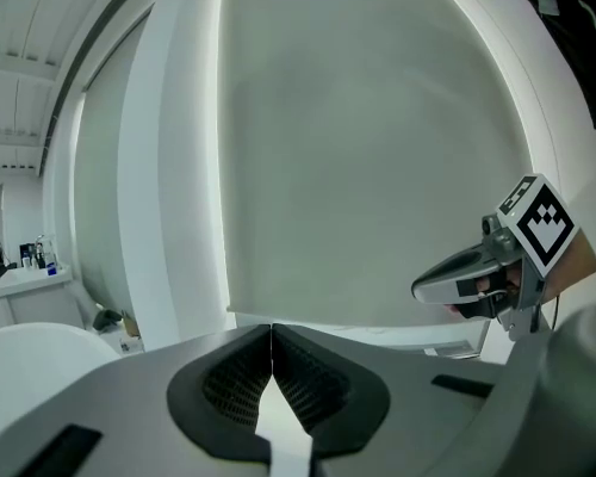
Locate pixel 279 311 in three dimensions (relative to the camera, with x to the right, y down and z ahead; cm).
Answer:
(-4.3, 18.5, 43.1)

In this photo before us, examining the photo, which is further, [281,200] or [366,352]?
[281,200]

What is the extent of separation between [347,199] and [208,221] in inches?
13.23

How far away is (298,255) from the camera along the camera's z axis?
1.334 ft

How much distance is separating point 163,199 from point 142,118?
21.5cm

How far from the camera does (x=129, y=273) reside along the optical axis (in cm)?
35.1

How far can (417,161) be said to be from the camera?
1.038 ft

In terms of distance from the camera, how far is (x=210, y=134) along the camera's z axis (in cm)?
40.7

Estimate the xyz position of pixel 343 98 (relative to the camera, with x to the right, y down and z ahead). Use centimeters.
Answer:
(10.7, -30.1, 33.3)

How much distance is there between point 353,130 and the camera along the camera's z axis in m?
0.340

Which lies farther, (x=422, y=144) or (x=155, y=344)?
(x=155, y=344)

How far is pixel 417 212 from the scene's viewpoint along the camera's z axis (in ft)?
1.085

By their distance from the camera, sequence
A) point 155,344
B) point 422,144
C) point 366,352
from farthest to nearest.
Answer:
point 155,344, point 422,144, point 366,352

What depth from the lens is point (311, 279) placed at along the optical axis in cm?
40.3

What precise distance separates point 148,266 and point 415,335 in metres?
0.904

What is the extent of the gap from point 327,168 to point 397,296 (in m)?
0.306

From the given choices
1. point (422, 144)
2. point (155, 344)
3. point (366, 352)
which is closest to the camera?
point (366, 352)

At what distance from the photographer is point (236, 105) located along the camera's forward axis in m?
0.398

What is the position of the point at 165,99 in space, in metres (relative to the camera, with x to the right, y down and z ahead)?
(-0.285, -0.316, 0.275)

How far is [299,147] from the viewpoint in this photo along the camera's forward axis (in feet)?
1.230

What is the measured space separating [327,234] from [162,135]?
415 mm

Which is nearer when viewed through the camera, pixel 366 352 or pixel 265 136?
pixel 366 352

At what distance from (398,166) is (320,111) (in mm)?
202
